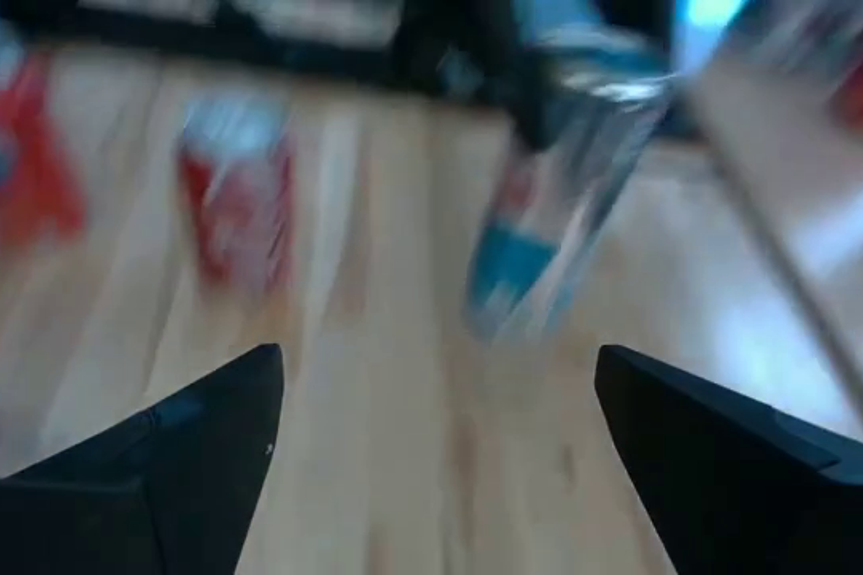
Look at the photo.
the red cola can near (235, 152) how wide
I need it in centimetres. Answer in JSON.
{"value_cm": 6}

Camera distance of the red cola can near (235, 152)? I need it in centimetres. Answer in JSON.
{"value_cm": 26}

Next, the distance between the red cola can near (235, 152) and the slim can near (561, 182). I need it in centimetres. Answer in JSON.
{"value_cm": 16}

